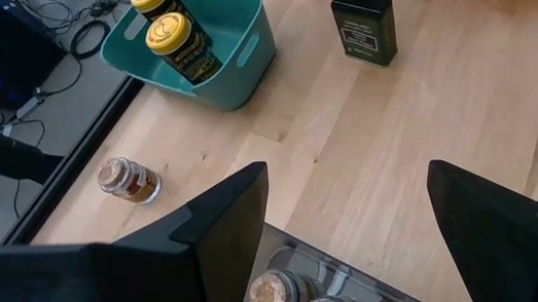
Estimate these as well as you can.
Robot, how far forward along the gripper's pointing direction is the teal plastic tray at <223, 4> from your fingertips (inches)? Tell me briefly. 14.5 inches along the approach axis.
How close are the fingertips to the small jar at <128, 180>, distance-wise (inches)? Tell me briefly. About 12.7 inches straight-line.
Tell me whether the teal plastic tray is above or below the gripper axis in the wrist view, and how far. Report lengths in inches. Tell me briefly. The teal plastic tray is 1.9 inches up.
The teal plastic tray sideways from the fingers: how far (inches)? Tell me briefly. 5.1 inches to the left or so.
